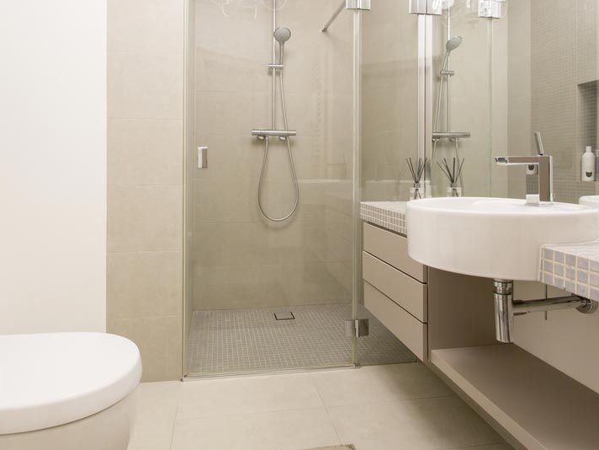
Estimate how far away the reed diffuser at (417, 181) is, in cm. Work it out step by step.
Endpoints: (416, 158), (420, 198)
Physical size ≈ 19.3 cm
Size in the image = √((420 - 416)² + (198 - 158)²) = 40 px
Focal length ≈ 420 px
Depth = focal length · physical size / size in the image = 420 · 19.3 / 40 = 202.7 cm
